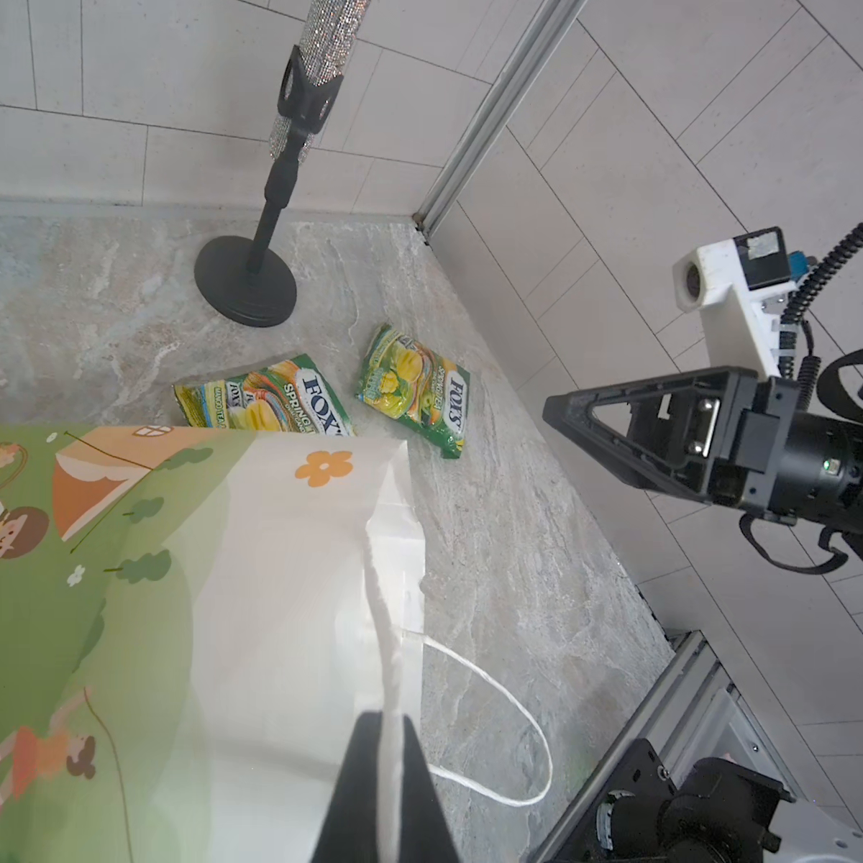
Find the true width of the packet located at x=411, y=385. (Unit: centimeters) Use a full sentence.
The breadth of the packet located at x=411, y=385 is about 14.5 cm.

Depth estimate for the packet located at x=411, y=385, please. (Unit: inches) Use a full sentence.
Measured from the camera, the packet located at x=411, y=385 is 23.1 in away.

